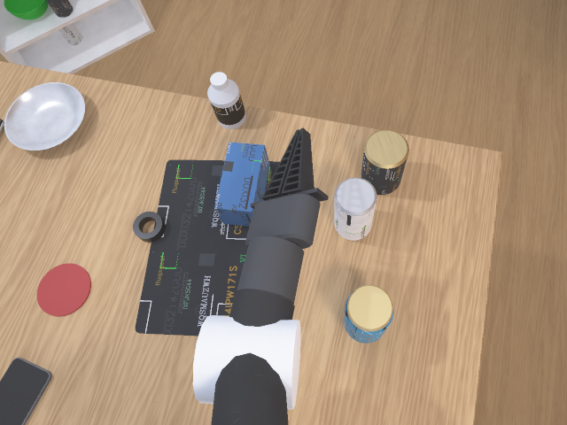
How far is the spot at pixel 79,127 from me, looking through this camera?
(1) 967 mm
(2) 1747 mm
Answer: 1
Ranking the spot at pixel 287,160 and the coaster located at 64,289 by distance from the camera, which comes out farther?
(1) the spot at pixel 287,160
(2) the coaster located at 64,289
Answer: 2
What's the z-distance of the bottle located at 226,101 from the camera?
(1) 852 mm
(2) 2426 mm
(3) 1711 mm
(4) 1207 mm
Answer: 1
